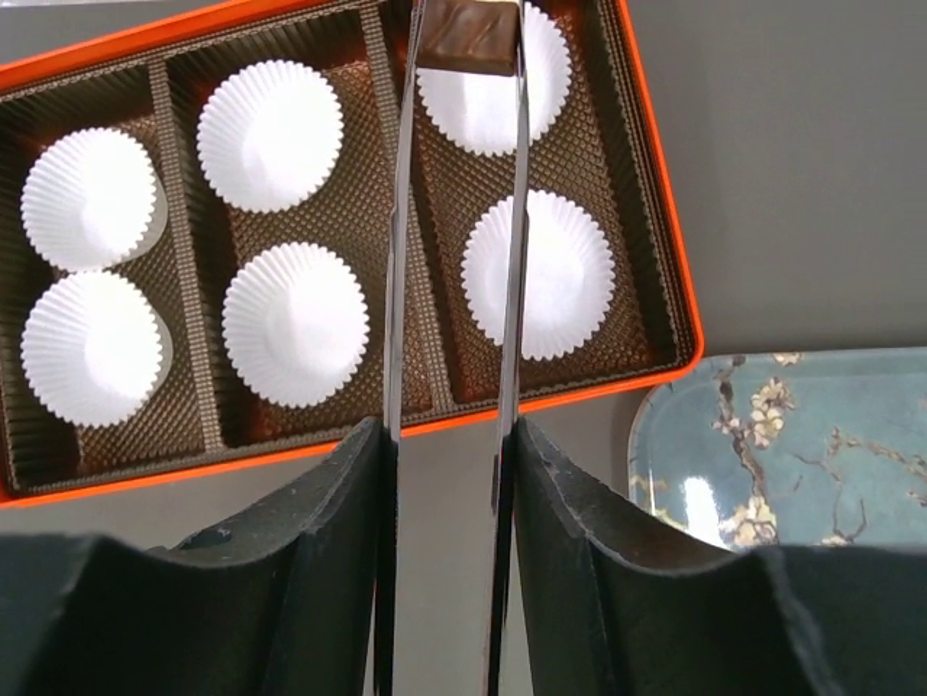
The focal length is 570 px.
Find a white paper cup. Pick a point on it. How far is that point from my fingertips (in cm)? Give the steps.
Where the fingertips would meet: pixel (449, 430), depth ≈ 14.9 cm
White paper cup: pixel (271, 129), depth ≈ 27.0 cm
Forward = object depth − fingertip depth = 27.0 − 14.9 = 12.1 cm
Right of the fingertips ≈ -8.8 cm
Down from the fingertips ≈ -12.7 cm
Distance = √(forward² + right² + down²) = √(12.1² + (-8.8)² + (-12.7)²) = 19.6 cm
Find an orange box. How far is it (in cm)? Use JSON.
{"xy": [147, 79], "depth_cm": 27.1}
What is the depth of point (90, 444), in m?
0.29
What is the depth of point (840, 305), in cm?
26.9
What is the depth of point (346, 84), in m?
0.29
